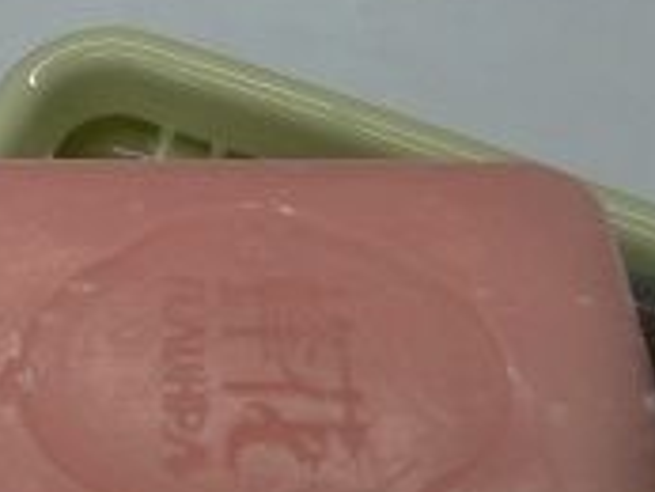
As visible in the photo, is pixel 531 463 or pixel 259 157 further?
pixel 259 157

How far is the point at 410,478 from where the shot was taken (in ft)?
0.231

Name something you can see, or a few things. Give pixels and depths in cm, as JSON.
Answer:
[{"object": "cream soap dish", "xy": [342, 130], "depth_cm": 13.5}]

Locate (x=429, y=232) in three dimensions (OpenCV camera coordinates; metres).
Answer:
(0.009, -0.001, 0.083)

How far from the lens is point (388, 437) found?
0.072m

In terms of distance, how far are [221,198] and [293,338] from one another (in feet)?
0.054

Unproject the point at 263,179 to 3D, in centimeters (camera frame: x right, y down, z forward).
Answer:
(-0.7, -0.7, 8.4)

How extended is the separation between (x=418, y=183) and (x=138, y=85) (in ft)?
0.230

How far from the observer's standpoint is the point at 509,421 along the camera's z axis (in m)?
0.075

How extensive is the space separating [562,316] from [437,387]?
0.050 feet

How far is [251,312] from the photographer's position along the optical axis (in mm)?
75

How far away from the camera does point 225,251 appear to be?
0.078m

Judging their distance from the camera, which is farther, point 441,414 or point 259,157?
point 259,157

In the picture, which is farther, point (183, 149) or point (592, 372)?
point (183, 149)

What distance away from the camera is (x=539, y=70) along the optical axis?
7.32 inches

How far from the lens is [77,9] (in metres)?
0.181

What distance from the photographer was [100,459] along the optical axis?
6.6cm

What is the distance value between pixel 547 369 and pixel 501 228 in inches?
0.58
